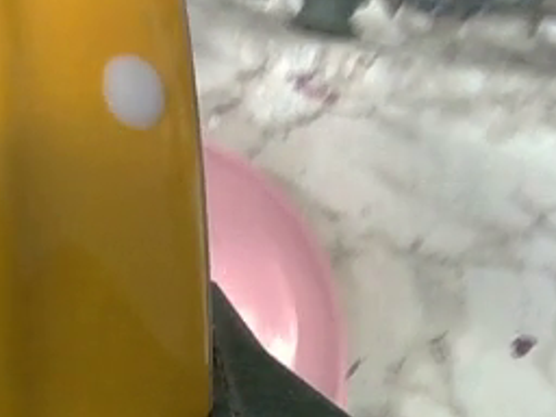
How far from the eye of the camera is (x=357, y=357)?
1.303 ft

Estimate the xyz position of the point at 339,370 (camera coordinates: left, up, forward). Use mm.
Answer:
(-26, -71, 382)

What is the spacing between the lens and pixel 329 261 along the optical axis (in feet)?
1.31

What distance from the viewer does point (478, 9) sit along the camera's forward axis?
377 mm

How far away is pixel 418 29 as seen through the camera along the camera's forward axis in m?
0.39

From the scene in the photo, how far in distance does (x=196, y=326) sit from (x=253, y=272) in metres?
0.31

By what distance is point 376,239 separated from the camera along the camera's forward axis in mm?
395

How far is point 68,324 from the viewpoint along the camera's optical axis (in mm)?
73

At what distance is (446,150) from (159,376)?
0.32 m

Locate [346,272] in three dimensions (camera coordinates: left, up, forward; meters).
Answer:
(-0.030, -0.029, 0.399)

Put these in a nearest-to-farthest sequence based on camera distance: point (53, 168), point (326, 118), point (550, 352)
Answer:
1. point (53, 168)
2. point (550, 352)
3. point (326, 118)

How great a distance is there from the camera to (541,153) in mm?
376

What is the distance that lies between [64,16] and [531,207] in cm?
33.1

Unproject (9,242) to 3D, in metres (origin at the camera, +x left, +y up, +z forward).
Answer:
(0.022, -0.003, 0.069)

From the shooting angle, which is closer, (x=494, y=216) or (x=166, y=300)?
(x=166, y=300)

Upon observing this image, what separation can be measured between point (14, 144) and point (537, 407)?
0.35m

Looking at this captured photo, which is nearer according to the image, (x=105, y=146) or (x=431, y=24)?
(x=105, y=146)

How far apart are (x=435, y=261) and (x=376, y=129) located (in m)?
0.06

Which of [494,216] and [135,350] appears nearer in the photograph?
[135,350]

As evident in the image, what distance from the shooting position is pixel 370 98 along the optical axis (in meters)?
0.40

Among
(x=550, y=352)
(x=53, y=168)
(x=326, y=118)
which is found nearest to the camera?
(x=53, y=168)

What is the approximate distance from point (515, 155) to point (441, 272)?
0.195ft

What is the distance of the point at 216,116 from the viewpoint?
0.42 meters
